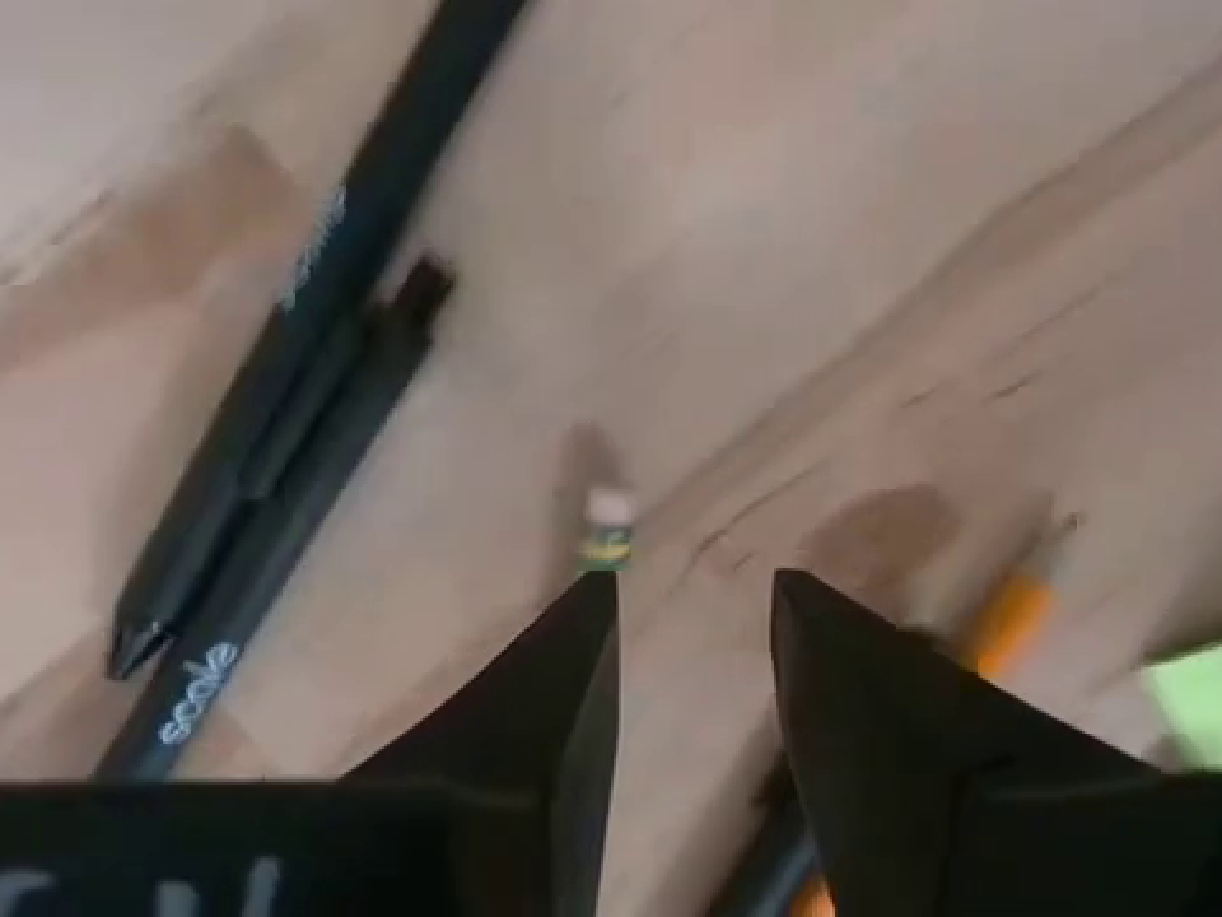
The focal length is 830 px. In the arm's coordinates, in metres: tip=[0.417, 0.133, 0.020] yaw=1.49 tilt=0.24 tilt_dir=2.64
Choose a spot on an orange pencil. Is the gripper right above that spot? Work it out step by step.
Orange pencil: at (1014, 612)
Spot straight below the gripper: (675, 553)
Error right in the image ≈ 0.056 m
Error up in the image ≈ -0.011 m
Image right, in the arm's axes = (cos(yaw), sin(yaw)) = (cos(1.49), sin(1.49)) = (0.081, 0.997)
Image up, in the arm's axes = (-sin(yaw), cos(yaw)) = (-0.997, 0.081)
Move = error right × image right + error up × image up = 0.056 × (0.081, 0.997) + (-0.011) × (-0.997, 0.081) = (0.016, 0.055) m
New position = tip + move = (0.417, 0.133) + (0.016, 0.055) = (0.433, 0.188) m
Length of the move = √(0.016² + 0.055²) = 0.057 m
Lined up (within 0.02 m)? 0.057 ≥ 0.02, so no
